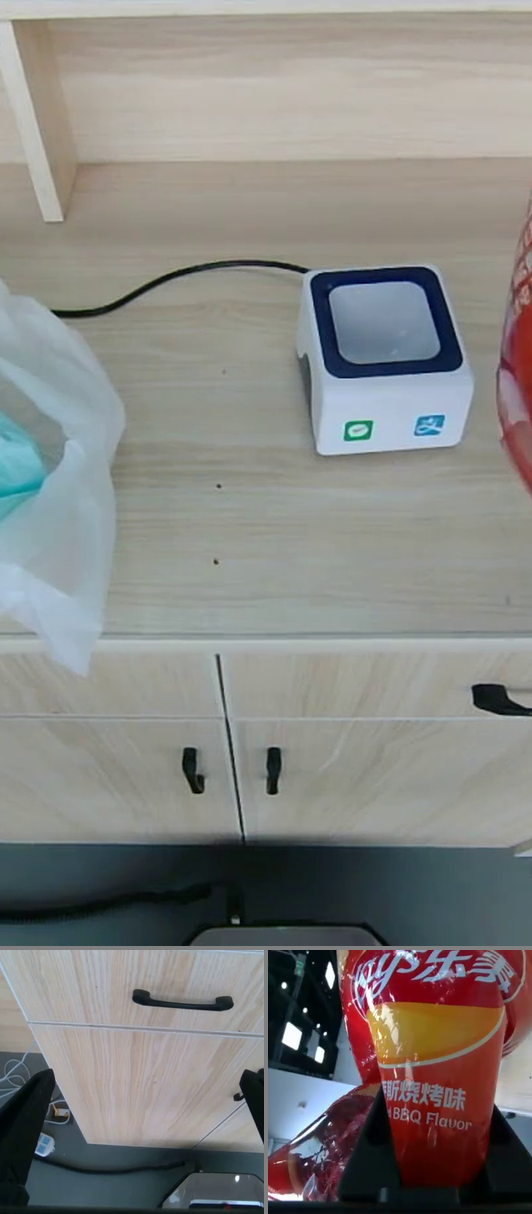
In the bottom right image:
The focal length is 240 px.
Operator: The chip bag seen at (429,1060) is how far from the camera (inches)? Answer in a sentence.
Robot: I'd say 2.6 inches.
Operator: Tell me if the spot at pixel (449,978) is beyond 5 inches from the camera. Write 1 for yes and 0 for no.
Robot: 0
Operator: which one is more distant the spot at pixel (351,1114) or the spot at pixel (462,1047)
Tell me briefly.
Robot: The spot at pixel (351,1114), by depth.
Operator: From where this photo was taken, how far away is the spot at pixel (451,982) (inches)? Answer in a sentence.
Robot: It's roughly 2.6 inches from the lens.
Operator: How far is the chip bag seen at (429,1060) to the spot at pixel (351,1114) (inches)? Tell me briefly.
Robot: Somewhere around 2.6 inches.
